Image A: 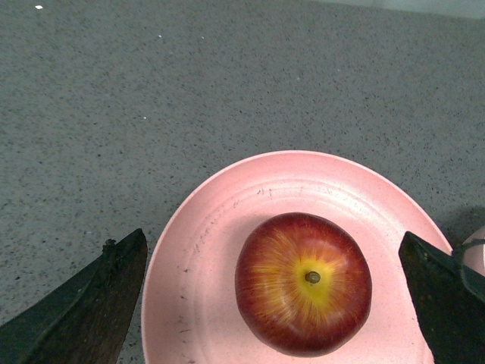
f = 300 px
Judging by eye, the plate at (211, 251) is 8.7 inches from the camera.
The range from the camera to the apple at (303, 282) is 6.1 inches.
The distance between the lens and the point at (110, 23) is 13.1 inches.
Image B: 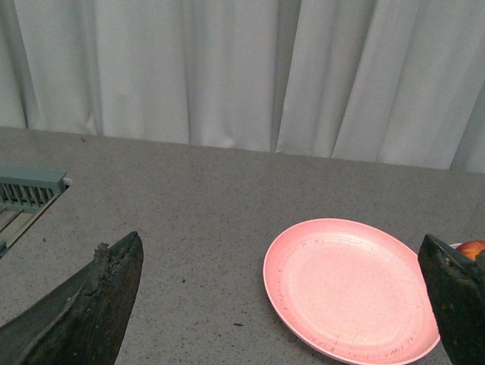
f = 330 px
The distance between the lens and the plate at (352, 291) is 16.9 inches.
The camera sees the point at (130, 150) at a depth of 28.8 inches.
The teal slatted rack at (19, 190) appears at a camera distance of 25.6 inches.
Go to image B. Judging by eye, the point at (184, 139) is 30.2 inches from the camera.
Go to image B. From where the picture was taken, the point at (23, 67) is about 28.9 inches away.
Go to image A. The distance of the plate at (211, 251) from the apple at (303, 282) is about 3.3 inches.
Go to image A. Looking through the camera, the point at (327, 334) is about 5.9 inches away.
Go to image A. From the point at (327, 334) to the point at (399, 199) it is 5.4 inches.
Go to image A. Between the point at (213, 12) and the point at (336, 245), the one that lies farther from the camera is the point at (213, 12).
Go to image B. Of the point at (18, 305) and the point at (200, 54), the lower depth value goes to the point at (18, 305).
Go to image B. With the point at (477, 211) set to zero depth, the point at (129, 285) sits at -20.3 inches.
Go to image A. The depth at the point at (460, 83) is 13.8 inches.
